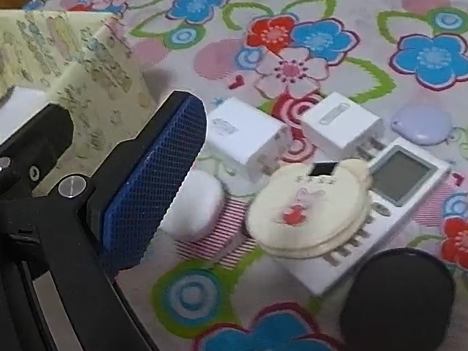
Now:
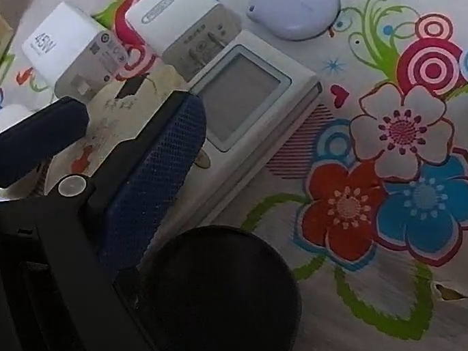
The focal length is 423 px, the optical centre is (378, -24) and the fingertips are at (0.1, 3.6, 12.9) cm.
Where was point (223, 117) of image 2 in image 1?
[392, 188]
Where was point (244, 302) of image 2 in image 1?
[424, 288]
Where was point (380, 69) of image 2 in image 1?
out of view
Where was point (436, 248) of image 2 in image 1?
out of view
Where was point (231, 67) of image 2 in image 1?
[393, 159]
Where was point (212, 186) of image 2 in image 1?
[393, 226]
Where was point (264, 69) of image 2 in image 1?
[418, 161]
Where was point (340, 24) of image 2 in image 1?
[452, 137]
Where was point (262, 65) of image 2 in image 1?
[416, 159]
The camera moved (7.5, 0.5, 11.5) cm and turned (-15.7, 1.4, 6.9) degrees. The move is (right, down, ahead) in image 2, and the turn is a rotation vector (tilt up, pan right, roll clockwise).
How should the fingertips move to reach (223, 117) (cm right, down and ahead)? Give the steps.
Same point in image 1: (392, 188)
Lens distortion: too large to triangulate
Depth by eye ≈ 14.7 cm
Right of the camera ≈ -5.9 cm
Down from the camera ≈ 5.3 cm
Offset = (right, down, depth) - fingertips = (-5.9, 5.3, 14.7) - (0.1, 3.6, 12.9) = (-6.0, 1.7, 1.8) cm
Between the fingers? no
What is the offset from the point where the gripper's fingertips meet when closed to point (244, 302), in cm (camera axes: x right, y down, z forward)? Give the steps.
Same point in image 1: (424, 288)
Lens distortion: too large to triangulate
Depth by eye ≈ 9.4 cm
Right of the camera ≈ -4.0 cm
Down from the camera ≈ 9.8 cm
Offset = (right, down, depth) - fingertips = (-4.0, 9.8, 9.4) - (0.1, 3.6, 12.9) = (-4.1, 6.2, -3.5) cm
Between the fingers? no
